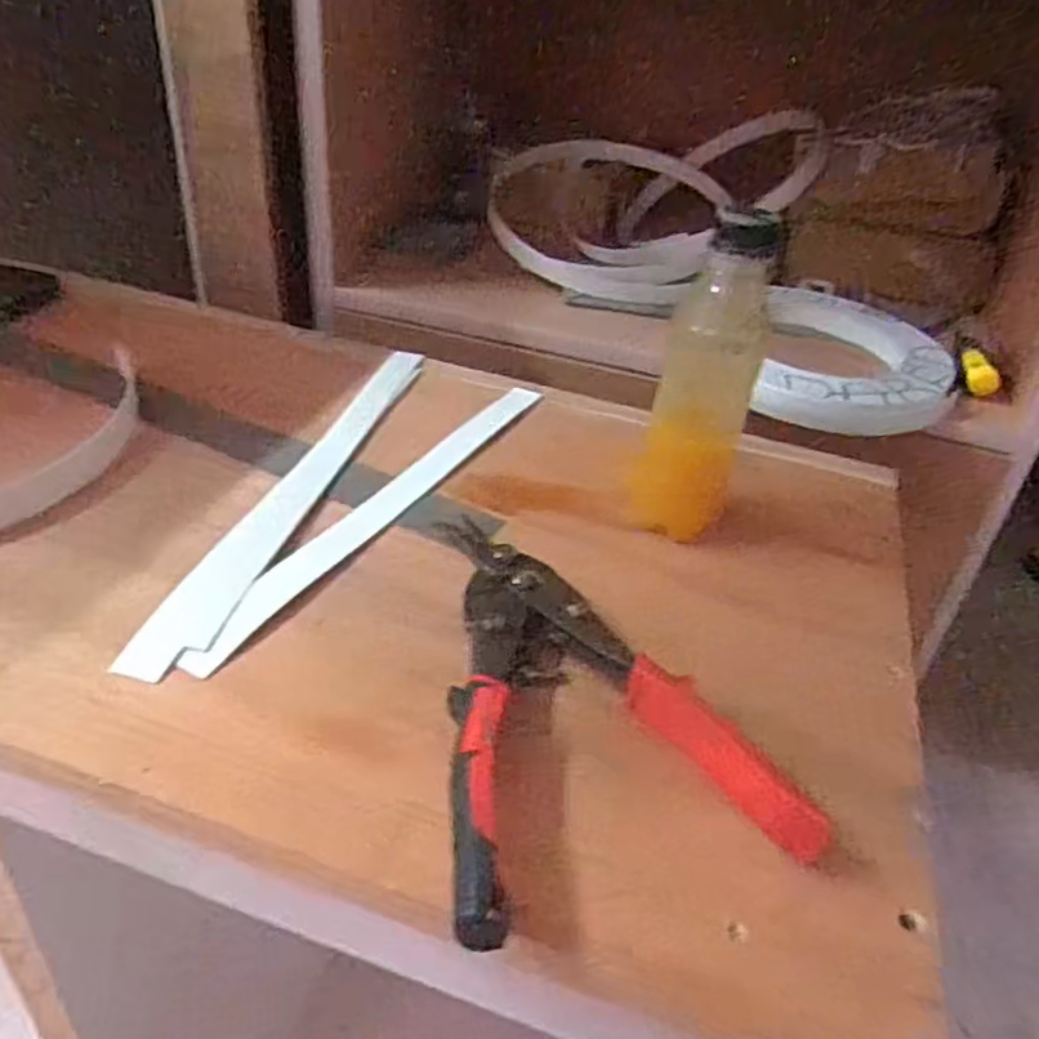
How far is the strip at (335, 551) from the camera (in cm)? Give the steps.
Edges: (183, 670), (523, 388)
True span ≈ 25.5 cm
Span in the image = √((523 − 183)² + (670 − 388)²) = 442 px
Focal length ≈ 840 px
Distance from the camera = focal length × true span / span in the image = 840 × 25.5 / 442 = 48.5 cm
